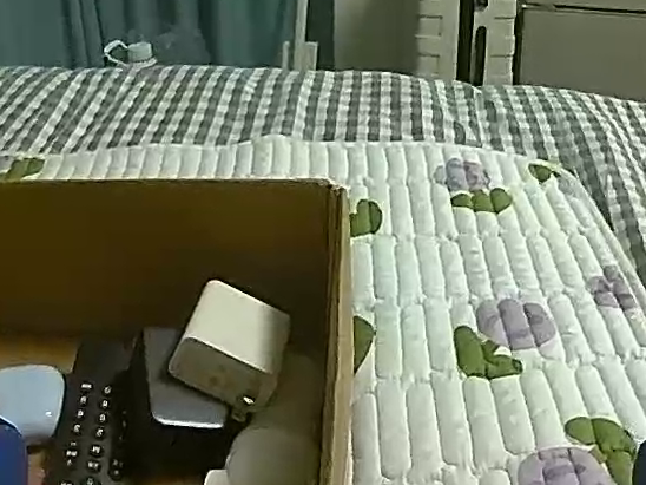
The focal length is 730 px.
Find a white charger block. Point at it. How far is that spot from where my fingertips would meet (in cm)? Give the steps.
Where the fingertips would meet: at (339, 414), depth ~ 12.9 cm
White charger block: at (232, 339), depth ~ 33.3 cm
Ahead = object depth - fingertip depth = 33.3 - 12.9 = 20.4 cm
Right of the fingertips ~ -4.8 cm
Down from the fingertips ~ 2.2 cm
Distance = sqrt(ahead**2 + right**2 + down**2) = sqrt(20.4**2 + (-4.8)**2 + 2.2**2) = 21.1 cm
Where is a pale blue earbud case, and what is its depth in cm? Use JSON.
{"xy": [24, 398], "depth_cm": 35.0}
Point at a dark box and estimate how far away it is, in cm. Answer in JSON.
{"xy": [183, 413], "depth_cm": 32.2}
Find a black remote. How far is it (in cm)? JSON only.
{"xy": [94, 425], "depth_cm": 34.2}
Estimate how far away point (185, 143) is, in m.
0.589
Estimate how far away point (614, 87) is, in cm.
198.3
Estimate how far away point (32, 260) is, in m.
0.382
